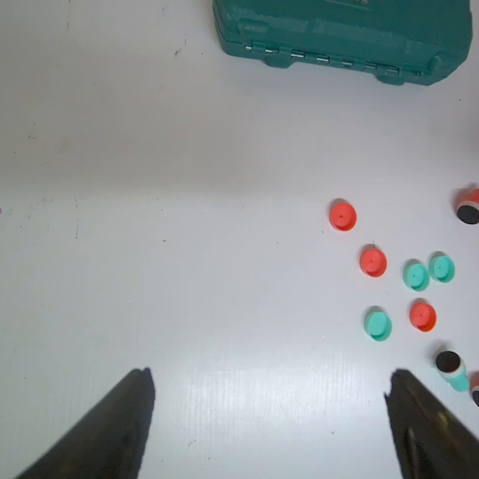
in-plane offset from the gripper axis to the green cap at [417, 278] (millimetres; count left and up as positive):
[-153, -103]
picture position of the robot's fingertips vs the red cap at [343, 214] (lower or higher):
lower
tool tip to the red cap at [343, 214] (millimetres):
218
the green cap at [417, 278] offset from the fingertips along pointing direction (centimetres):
18.5
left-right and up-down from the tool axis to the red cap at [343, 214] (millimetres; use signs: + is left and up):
[-73, -41]
